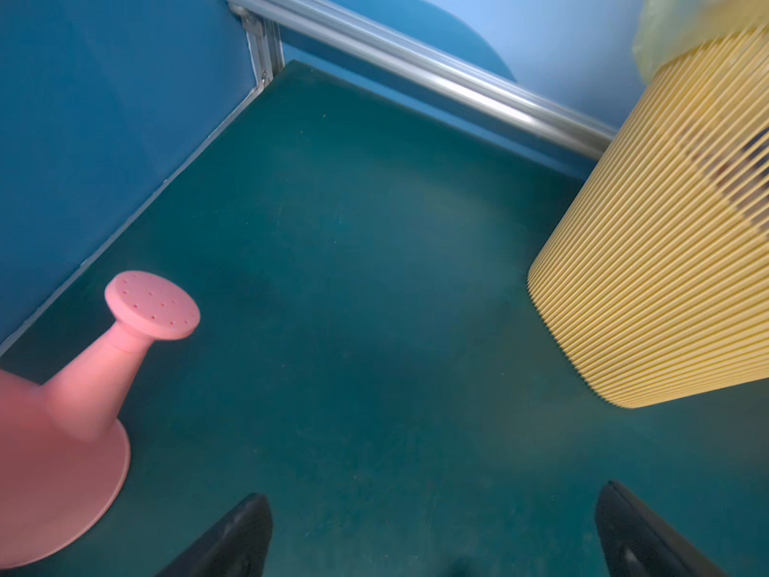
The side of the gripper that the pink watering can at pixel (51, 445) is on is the left.
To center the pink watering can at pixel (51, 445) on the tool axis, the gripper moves 0.198 meters left and 0.045 meters down.
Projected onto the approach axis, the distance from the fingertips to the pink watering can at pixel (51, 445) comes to 0.066 meters.
